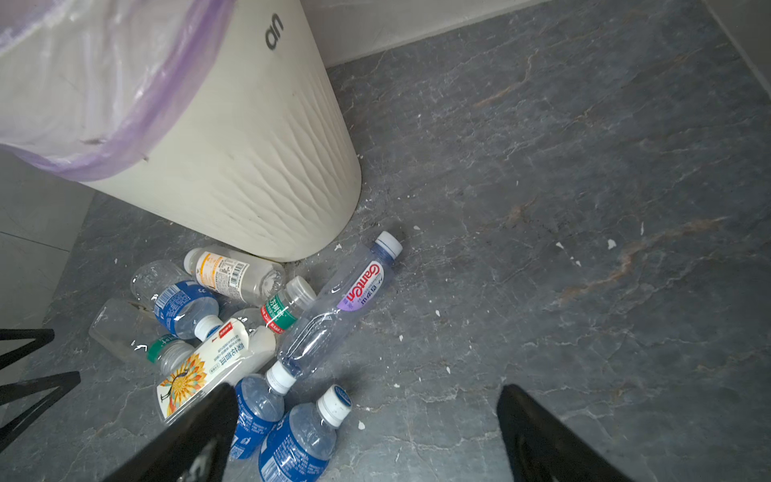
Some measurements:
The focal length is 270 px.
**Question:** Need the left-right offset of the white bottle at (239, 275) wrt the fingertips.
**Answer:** left by 15.9 cm

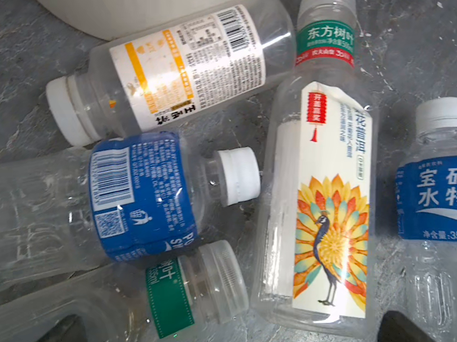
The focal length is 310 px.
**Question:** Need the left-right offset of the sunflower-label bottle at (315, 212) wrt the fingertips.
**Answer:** right by 4.3 cm

